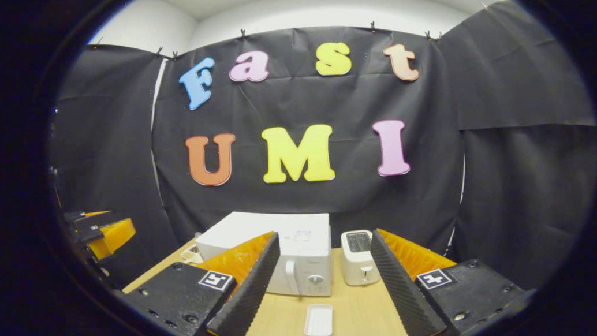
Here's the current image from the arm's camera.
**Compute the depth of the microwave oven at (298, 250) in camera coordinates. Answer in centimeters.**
approx. 43.1 cm

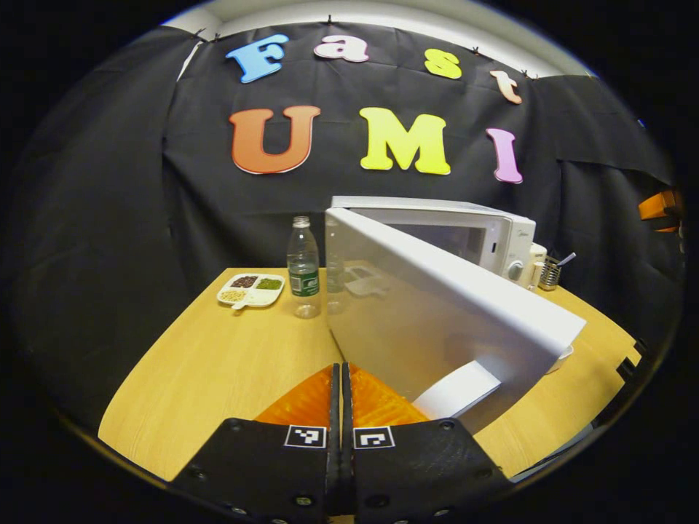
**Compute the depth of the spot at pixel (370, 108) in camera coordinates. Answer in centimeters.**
approx. 64.9 cm

